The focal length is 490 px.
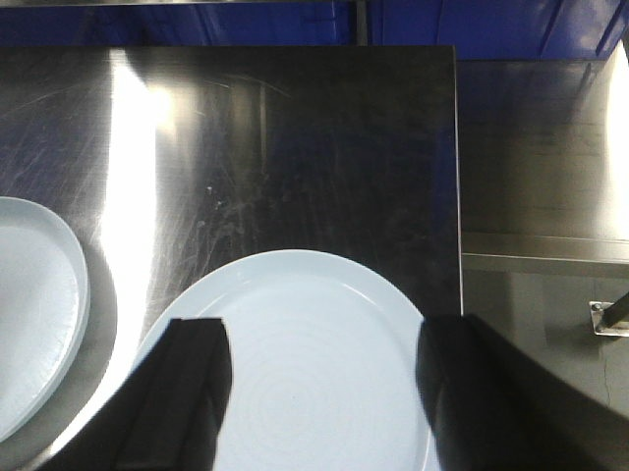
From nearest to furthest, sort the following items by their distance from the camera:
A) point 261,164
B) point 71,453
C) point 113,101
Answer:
point 71,453 → point 261,164 → point 113,101

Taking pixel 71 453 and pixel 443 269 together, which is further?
pixel 443 269

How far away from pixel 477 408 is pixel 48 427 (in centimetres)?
28.6

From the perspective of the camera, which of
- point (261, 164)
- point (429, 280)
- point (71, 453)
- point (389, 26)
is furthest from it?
point (389, 26)

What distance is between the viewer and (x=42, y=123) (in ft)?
1.36

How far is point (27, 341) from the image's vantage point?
31.5 cm

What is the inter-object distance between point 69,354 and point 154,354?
0.24 metres

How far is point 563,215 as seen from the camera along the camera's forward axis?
2.555 ft

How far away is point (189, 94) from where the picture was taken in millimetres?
416

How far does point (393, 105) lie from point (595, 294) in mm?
767

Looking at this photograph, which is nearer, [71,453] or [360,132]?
[71,453]

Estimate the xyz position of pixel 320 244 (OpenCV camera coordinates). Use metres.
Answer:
(0.006, 0.016, 0.332)

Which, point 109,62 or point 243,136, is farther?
point 109,62

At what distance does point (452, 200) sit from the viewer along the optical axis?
33.9 centimetres

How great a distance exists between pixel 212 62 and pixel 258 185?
142 mm

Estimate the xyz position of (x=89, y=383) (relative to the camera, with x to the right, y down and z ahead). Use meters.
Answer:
(-0.134, 0.098, 0.299)

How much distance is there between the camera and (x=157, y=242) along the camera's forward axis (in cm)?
34.6

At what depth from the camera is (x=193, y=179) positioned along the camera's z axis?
0.37 meters

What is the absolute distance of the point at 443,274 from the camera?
0.31m

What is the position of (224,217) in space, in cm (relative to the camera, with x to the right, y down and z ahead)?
(-6.3, -0.2, 35.0)

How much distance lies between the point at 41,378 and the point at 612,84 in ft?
3.27

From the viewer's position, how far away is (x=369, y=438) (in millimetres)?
264

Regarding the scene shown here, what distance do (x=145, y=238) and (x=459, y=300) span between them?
216mm
